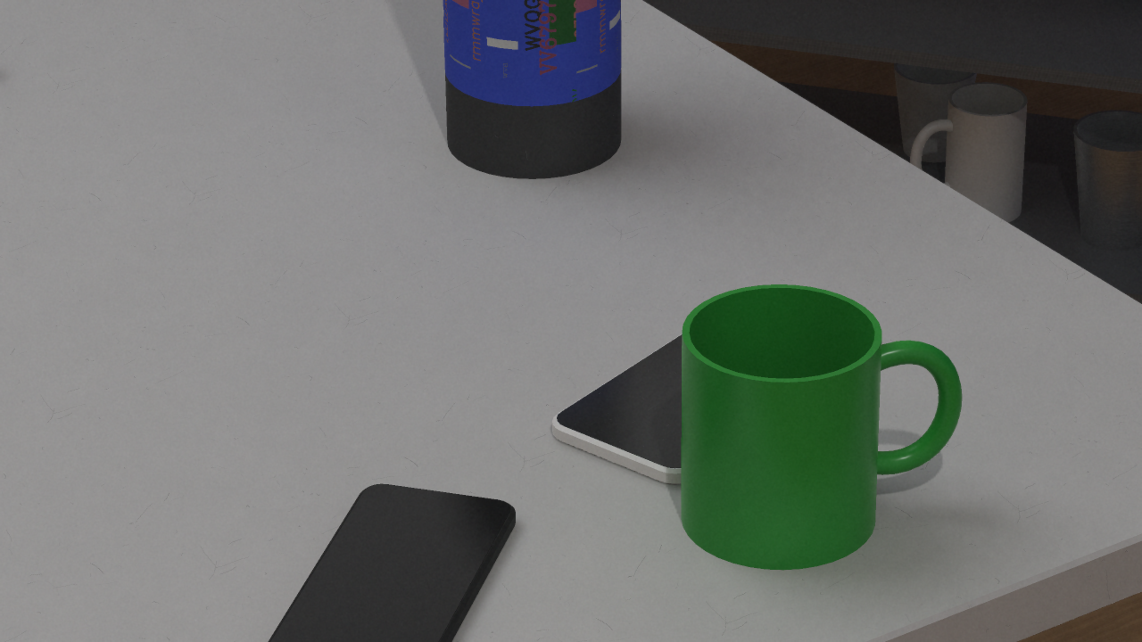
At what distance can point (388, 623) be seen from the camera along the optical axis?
4.880 feet

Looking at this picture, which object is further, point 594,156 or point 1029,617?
point 594,156

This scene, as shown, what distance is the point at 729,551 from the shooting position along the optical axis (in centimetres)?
153.7

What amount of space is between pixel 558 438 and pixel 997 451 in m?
0.191

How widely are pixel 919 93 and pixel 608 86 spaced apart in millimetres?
1544

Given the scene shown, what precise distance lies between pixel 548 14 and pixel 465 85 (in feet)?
0.204

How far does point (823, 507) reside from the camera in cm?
152.3

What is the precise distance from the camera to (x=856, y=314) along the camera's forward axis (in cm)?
154.5

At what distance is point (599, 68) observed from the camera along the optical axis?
183.2 cm

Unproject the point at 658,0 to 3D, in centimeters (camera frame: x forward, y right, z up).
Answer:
(322.8, 7.6, 27.8)

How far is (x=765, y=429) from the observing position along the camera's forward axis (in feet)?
4.928

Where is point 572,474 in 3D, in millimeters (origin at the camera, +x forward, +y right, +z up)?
(1601, 1, -66)

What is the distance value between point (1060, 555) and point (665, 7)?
1.718 m

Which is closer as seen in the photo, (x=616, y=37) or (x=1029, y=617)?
(x=1029, y=617)

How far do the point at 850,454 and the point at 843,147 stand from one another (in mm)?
381

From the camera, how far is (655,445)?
160.6 centimetres

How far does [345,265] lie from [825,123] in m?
0.278

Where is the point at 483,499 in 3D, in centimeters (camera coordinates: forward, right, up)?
(156.8, -3.7, -7.5)

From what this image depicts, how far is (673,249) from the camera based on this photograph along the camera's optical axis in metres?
1.779

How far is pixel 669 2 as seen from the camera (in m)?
3.225
